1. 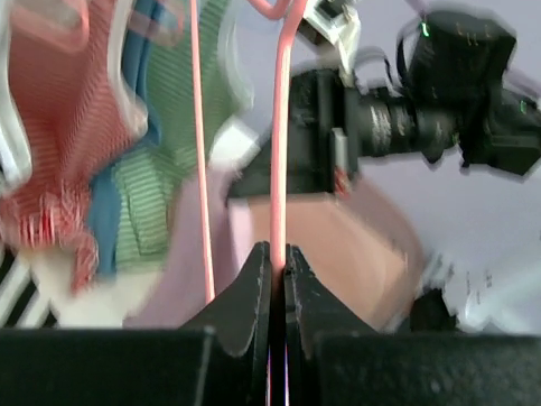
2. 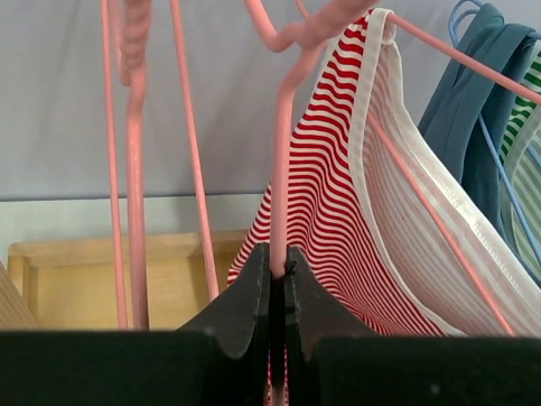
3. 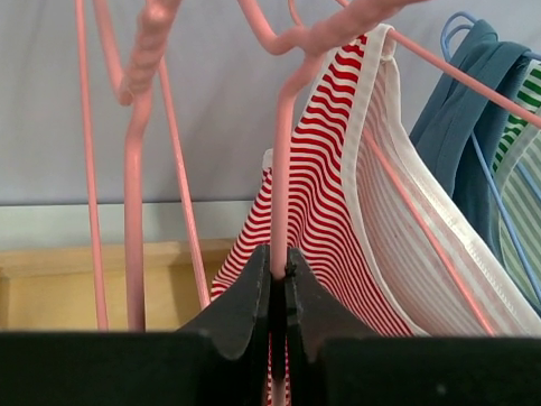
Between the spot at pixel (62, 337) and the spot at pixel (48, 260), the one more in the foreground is the spot at pixel (62, 337).
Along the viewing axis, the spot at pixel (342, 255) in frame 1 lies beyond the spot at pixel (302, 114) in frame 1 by 0.48 m.
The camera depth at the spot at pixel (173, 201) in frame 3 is 0.62 m.
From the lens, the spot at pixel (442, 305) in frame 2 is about 0.31 m away.
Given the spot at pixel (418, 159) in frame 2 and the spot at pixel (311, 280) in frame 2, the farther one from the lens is the spot at pixel (418, 159) in frame 2.
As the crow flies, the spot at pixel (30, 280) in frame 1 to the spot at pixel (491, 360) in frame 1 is 0.60 m.
